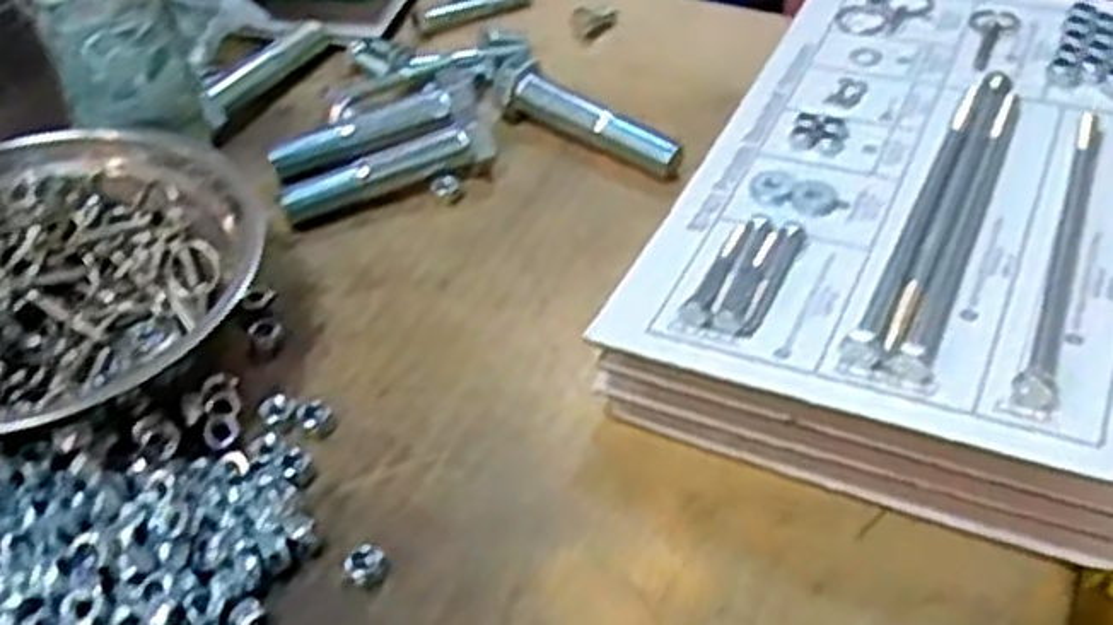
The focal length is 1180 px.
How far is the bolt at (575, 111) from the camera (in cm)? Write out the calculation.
Edge pixels: (493, 79), (682, 154)
Physical span: about 12.3 cm
Span in pixels = sqrt((682 - 493)^2 + (154 - 79)^2) = 203 px
Depth = focal length * physical span / span in pixels = 1180 * 12.3 / 203 = 71.5 cm
